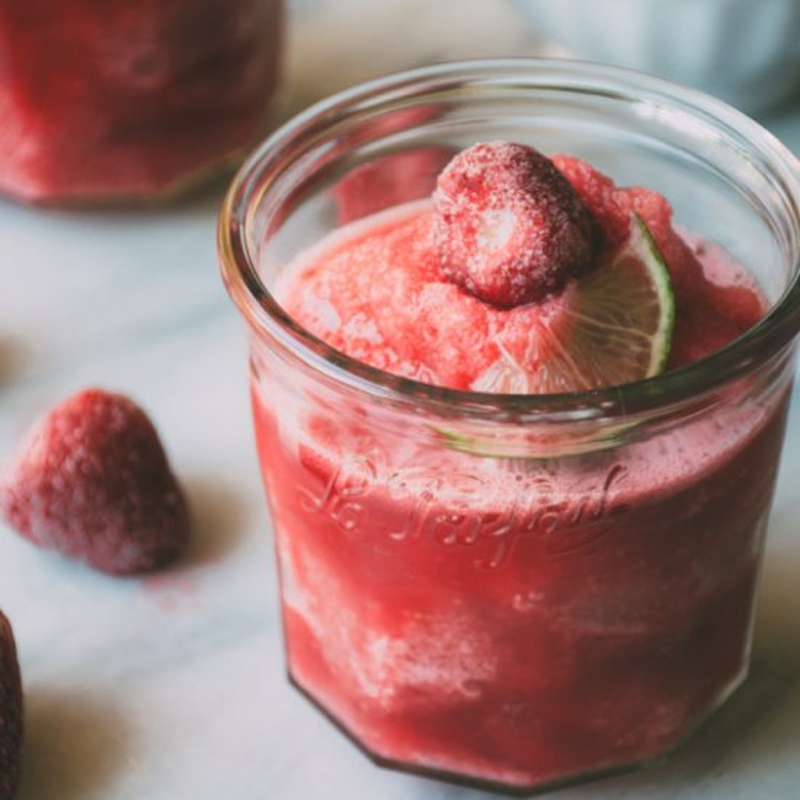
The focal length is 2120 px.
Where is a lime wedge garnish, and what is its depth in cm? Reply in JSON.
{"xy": [601, 328], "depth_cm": 32.7}
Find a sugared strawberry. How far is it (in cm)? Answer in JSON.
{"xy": [511, 224], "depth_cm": 33.0}
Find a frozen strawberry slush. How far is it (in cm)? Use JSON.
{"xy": [511, 541], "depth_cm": 32.2}
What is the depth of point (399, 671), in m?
0.350
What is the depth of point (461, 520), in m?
0.322
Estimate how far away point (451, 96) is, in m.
0.378
